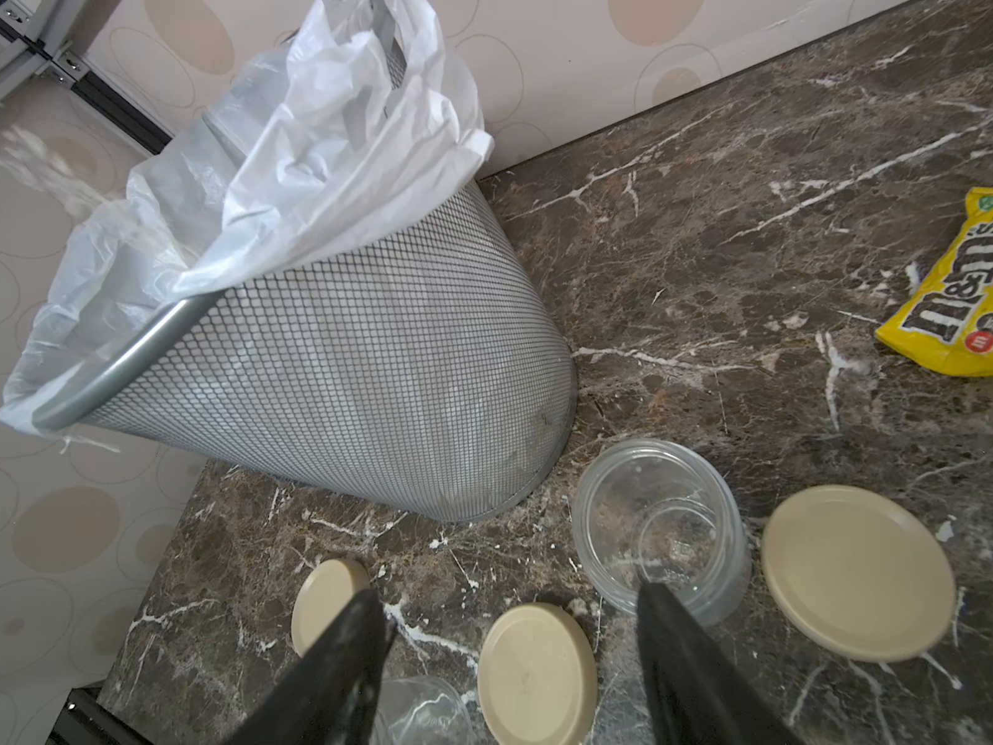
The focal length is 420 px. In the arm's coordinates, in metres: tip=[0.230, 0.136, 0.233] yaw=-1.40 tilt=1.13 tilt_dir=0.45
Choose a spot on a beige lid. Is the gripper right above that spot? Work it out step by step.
Beige lid: at (535, 655)
Where the gripper would land: (696, 651)
Offset right in the image ≈ -0.100 m
Offset up in the image ≈ -0.003 m
Image right, in the arm's axes = (cos(yaw), sin(yaw)) = (cos(-1.40), sin(-1.40)) = (0.170, -0.985)
Image up, in the arm's axes = (-sin(yaw), cos(yaw)) = (0.985, 0.170)
Move = offset right · image right + offset up · image up = -0.100 · (0.170, -0.985) + (-0.003) · (0.985, 0.170) = (-0.020, 0.098) m
Target = tip + move = (0.230, 0.136) + (-0.020, 0.098) = (0.210, 0.234) m
Distance to move = √((-0.020)² + 0.098²) = 0.100 m
Lined up (within 0.02 m)? 0.100 ≥ 0.02, so no
